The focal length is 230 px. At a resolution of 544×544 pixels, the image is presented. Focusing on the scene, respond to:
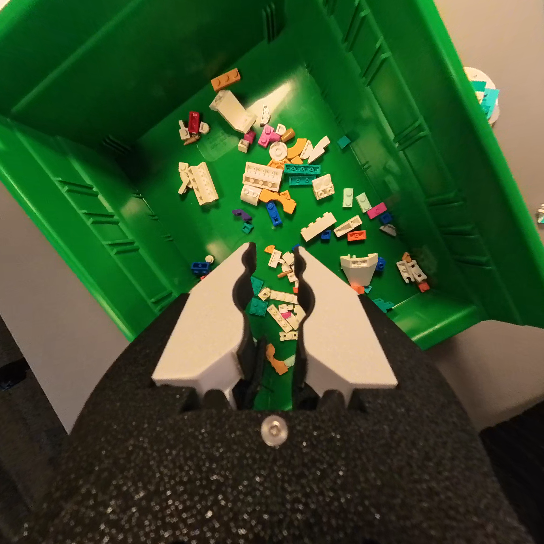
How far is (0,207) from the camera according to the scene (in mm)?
219

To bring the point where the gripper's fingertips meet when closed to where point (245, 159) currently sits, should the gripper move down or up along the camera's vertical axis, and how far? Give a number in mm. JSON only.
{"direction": "up", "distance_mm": 86}

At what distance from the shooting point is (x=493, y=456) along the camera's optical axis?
0.766 feet

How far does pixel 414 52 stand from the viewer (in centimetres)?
11.1

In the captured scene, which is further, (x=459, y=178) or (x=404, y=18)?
(x=459, y=178)

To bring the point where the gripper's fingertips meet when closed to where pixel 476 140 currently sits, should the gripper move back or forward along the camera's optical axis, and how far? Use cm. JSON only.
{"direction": "back", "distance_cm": 4.3}

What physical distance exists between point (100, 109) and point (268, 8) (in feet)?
0.46

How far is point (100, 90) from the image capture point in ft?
0.49

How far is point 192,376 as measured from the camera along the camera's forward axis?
6.3 cm

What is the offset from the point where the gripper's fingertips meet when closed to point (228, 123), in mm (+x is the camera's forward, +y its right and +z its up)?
(47, -38, 115)

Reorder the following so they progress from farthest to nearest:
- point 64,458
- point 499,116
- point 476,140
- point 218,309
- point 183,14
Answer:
point 499,116 → point 183,14 → point 476,140 → point 218,309 → point 64,458

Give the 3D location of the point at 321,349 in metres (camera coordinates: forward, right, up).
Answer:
(0.072, 0.016, -0.024)

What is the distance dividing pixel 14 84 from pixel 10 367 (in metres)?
0.60

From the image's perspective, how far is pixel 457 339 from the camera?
0.23 meters

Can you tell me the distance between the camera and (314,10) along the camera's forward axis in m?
0.15

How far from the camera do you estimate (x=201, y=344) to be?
73 millimetres

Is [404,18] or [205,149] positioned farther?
[205,149]

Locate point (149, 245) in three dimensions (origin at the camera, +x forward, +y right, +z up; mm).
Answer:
(183, -99, 21)

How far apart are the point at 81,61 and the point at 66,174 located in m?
0.07

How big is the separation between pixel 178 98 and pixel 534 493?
1.503 feet

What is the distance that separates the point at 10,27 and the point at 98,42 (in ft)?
0.12

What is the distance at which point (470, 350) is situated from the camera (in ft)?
0.77

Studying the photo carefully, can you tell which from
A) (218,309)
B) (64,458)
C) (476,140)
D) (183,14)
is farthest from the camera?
(183,14)

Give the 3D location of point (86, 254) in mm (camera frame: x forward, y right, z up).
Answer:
(132, -107, 10)

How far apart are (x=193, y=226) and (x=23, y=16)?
140 mm

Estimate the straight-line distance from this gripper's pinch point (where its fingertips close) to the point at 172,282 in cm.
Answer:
9.0

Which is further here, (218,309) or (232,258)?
(232,258)
